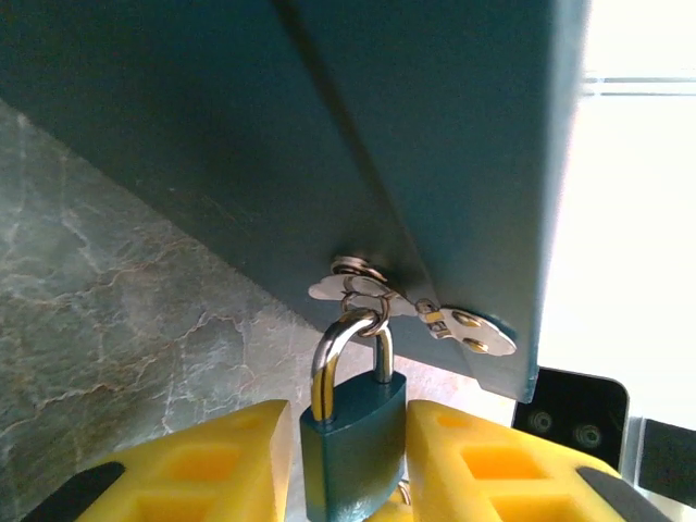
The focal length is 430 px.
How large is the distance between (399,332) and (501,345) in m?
0.039

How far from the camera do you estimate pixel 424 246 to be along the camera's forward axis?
0.202 ft

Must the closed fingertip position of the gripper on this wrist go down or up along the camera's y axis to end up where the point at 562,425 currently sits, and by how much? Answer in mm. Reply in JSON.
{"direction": "down", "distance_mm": 26}

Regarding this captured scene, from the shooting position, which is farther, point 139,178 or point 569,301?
point 569,301

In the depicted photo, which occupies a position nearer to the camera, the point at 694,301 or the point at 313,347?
the point at 313,347

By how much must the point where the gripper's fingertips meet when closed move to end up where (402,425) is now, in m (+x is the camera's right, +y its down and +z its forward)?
(0.012, 0.001, -0.001)

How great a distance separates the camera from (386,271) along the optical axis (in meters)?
0.076

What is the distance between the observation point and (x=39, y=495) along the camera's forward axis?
0.078 meters

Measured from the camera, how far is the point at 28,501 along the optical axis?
0.076 meters

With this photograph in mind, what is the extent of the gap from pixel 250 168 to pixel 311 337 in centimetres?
10.3

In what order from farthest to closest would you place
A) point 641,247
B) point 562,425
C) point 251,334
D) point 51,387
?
point 641,247 → point 562,425 → point 251,334 → point 51,387

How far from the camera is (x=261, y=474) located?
64 mm

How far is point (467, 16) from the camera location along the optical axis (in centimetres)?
3.0

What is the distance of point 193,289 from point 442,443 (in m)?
0.065

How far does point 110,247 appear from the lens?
8.1 cm

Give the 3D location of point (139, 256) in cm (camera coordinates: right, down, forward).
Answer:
(-4.1, -0.1, 8.7)

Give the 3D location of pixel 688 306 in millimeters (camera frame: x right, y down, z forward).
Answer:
(454, 58, 555)

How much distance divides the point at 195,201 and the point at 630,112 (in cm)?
76.5

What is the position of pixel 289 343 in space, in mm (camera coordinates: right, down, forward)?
(-18, 27, 143)

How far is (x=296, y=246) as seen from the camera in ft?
0.269

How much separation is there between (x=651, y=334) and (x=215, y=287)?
2.104 ft

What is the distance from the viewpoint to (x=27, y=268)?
0.069m

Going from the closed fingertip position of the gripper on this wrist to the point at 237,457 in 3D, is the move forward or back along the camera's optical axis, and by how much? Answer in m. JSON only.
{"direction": "back", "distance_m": 0.024}

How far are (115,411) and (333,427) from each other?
0.155 feet

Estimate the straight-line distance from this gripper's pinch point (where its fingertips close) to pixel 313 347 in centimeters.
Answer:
6.6

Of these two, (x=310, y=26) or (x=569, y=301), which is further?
(x=569, y=301)

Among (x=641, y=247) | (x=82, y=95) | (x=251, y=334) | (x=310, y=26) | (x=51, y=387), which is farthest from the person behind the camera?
(x=641, y=247)
